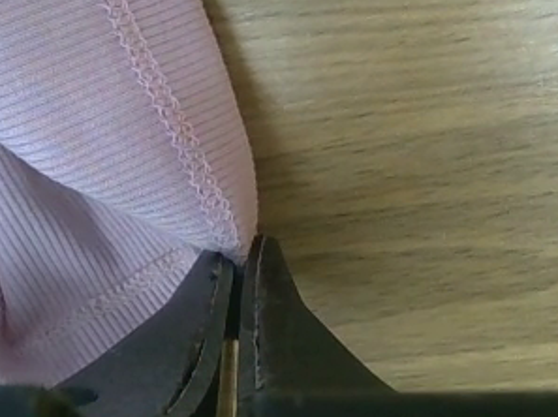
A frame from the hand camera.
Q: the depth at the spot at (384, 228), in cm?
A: 14.7 cm
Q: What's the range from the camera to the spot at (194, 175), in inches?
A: 5.2 in
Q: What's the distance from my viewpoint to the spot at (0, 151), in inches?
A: 5.5 in
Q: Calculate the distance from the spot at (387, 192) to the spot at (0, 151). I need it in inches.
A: 2.9 in
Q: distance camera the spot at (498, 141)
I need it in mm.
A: 135 mm
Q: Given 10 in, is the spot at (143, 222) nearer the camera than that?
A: yep
